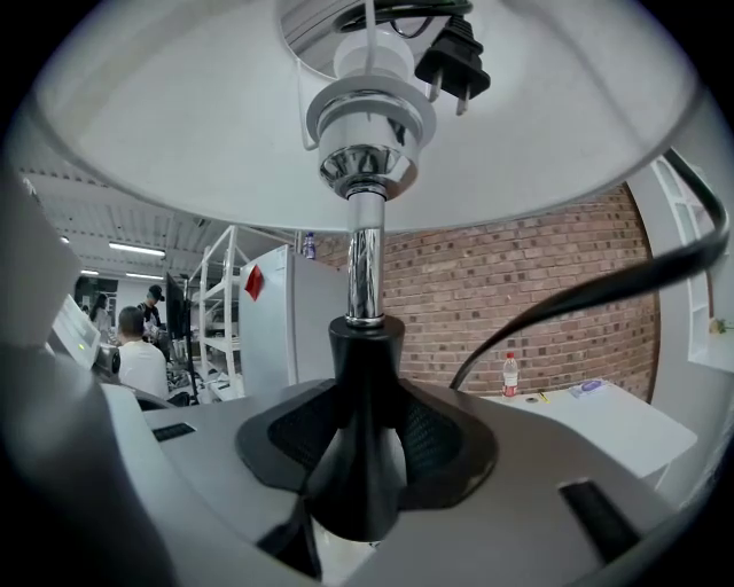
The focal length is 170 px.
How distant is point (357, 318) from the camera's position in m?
0.082

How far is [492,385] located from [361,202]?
111.3 cm

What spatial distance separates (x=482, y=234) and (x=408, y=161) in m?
1.045

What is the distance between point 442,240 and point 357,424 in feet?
3.510

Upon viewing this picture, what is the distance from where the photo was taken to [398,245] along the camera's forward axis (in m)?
1.106

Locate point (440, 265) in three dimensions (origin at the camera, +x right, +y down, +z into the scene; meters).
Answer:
(0.428, -0.163, 0.965)

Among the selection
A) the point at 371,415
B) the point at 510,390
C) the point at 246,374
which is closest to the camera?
the point at 371,415

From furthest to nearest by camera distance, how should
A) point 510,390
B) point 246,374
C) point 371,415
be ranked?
point 246,374, point 510,390, point 371,415

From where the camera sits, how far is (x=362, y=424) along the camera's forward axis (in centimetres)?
8.3

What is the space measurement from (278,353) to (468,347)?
96.3cm

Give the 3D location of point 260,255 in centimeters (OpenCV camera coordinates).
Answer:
(-109.1, -38.9, 158.7)

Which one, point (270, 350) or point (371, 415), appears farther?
point (270, 350)

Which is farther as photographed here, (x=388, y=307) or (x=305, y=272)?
(x=388, y=307)

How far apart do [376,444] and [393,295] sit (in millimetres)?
1026

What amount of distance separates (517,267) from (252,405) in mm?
1117

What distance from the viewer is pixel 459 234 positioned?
36.32 inches

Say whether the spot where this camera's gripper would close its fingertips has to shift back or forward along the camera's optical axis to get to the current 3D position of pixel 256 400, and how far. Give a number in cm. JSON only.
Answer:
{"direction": "back", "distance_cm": 4.2}

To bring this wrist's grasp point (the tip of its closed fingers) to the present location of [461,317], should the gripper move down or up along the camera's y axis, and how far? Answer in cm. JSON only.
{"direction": "down", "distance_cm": 7.9}

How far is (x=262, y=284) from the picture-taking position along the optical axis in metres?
0.782

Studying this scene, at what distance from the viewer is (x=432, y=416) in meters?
0.062

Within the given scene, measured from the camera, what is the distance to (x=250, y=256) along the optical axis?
1563 mm

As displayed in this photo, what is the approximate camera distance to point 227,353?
0.859m

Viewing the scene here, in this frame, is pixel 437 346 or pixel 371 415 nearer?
pixel 371 415

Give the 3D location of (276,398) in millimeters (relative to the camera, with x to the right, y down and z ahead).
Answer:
(-44, 51, 71)

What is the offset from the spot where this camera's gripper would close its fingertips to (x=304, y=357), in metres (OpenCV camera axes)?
(-0.286, 0.244, 0.644)

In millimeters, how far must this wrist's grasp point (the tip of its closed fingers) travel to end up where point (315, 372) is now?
810

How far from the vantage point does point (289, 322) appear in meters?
0.701
